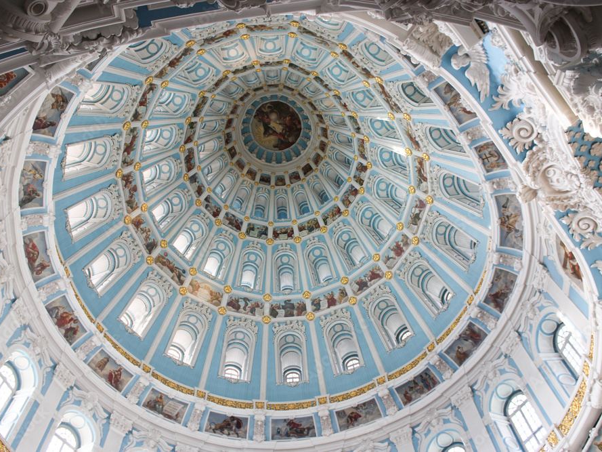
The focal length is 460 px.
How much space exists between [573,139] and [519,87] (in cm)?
174

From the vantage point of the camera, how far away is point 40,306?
18083mm

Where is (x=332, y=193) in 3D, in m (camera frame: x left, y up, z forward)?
(-2.19, 2.25, 32.21)

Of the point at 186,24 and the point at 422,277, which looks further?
the point at 422,277

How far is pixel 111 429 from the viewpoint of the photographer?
62.2 feet

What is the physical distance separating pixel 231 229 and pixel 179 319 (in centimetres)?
787

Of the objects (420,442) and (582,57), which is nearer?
(582,57)

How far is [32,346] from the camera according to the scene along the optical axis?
17289mm

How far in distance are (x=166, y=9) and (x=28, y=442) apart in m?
14.9

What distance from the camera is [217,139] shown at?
33.2 meters

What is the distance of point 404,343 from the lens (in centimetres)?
2389

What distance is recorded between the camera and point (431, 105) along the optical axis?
1900cm

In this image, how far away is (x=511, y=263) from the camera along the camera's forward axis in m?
18.8

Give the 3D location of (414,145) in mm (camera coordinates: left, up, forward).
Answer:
(-5751, 4078, 23669)

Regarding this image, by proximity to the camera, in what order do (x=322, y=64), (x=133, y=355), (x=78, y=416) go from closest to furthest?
1. (x=78, y=416)
2. (x=133, y=355)
3. (x=322, y=64)

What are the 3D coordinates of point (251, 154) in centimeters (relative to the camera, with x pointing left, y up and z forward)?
(378, 543, 3545)

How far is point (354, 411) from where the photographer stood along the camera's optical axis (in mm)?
22345

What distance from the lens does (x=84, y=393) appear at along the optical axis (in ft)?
61.7

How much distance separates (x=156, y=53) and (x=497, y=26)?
1571cm

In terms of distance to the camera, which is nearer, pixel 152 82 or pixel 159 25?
pixel 159 25

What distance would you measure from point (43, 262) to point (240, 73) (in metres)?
15.9

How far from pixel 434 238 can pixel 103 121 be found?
57.6 ft

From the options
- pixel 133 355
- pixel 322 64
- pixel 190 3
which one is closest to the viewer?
pixel 190 3
